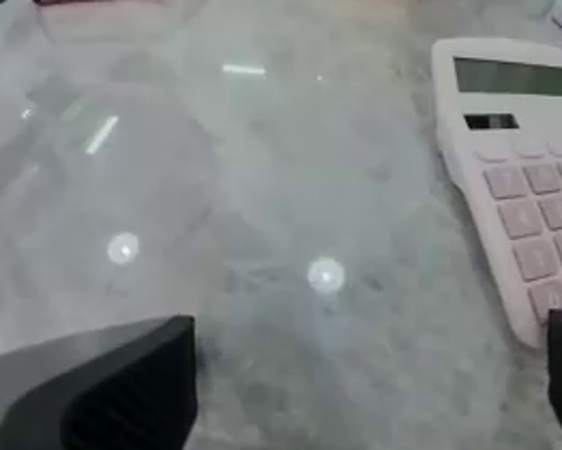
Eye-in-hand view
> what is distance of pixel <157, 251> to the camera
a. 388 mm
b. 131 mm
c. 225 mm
b.
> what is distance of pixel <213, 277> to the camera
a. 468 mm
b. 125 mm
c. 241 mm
b.
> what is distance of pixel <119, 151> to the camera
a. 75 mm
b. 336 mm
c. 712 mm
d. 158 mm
d.
